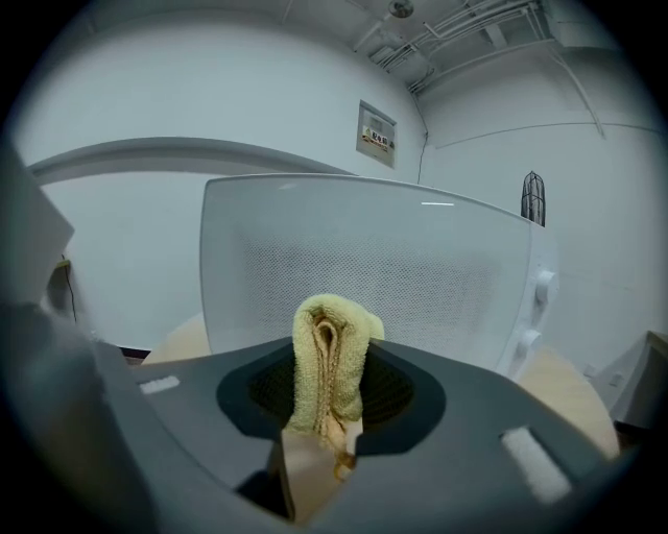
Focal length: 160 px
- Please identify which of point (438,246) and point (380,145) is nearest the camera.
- Point (438,246).
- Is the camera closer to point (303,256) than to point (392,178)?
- Yes.
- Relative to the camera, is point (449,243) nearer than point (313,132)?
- Yes.
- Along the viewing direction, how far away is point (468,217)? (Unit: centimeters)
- Roughly 10.7 centimetres.
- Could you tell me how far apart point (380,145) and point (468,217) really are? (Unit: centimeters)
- Roughly 147.9 centimetres.
